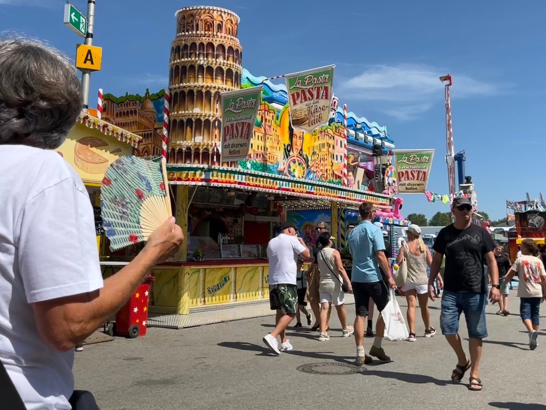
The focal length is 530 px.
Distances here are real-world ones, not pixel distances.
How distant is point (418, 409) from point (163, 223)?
3827mm

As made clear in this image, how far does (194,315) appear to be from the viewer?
1079 centimetres

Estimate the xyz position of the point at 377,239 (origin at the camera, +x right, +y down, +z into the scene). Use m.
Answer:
(1.38, 0.45, 6.90)

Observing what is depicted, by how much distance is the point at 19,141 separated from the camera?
143 centimetres

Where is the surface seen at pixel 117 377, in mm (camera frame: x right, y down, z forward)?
(-1767, 1964, 6081)

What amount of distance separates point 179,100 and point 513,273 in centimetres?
850

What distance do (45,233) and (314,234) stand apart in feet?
56.3

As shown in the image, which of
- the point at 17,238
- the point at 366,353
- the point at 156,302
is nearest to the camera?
the point at 17,238

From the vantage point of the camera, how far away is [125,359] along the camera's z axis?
7132 mm

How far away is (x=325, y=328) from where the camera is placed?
873 centimetres

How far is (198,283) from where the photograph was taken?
1150cm

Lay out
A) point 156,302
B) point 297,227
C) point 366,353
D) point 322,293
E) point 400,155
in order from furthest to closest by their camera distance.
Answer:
point 297,227
point 400,155
point 156,302
point 322,293
point 366,353

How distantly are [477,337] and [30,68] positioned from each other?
5.35m

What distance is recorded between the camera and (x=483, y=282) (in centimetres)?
569

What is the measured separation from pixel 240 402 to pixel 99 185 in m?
5.76

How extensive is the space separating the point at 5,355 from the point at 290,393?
4365 mm

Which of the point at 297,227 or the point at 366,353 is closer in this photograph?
the point at 366,353

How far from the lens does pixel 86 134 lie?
9.44m

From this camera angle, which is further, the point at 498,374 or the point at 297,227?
the point at 297,227

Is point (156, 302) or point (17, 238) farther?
point (156, 302)

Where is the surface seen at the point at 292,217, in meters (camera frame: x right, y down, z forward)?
(0.77, 0.48, 21.14)

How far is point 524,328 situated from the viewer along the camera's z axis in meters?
9.95

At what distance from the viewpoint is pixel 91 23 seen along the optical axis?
32.8 ft
